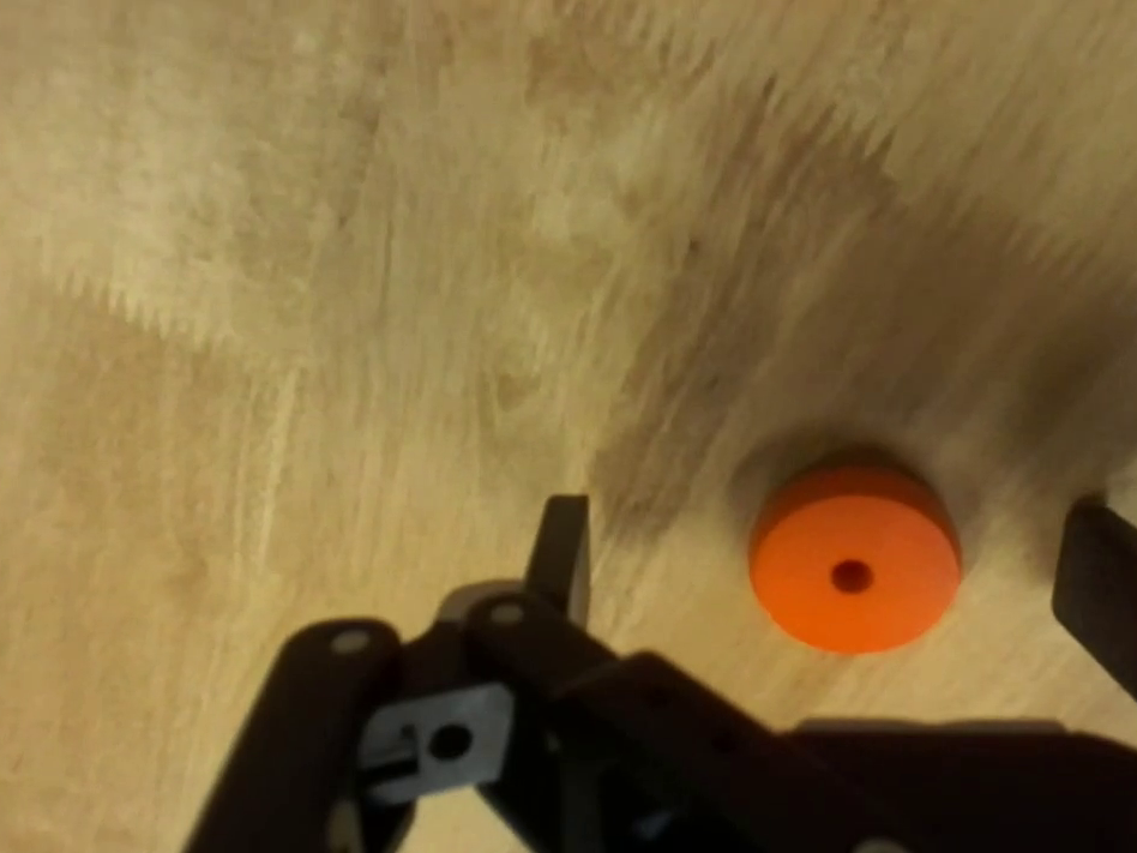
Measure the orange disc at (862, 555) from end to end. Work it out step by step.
True size ≈ 3.6 cm
Endpoints: (756, 597), (949, 521)
Size in the image = √((949 - 756)² + (597 - 521)²) = 207 px
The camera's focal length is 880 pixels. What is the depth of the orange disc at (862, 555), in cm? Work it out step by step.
Distance from the camera = focal length × true size / size in the image = 880 × 3.6 / 207 = 15.3 cm
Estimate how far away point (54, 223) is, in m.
0.15
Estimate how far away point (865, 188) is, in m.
0.13
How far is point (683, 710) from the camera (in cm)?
8.9
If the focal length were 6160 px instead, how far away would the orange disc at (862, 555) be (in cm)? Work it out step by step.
Distance from the camera = focal length × true size / size in the image = 6160 × 3.6 / 207 = 107.1 cm
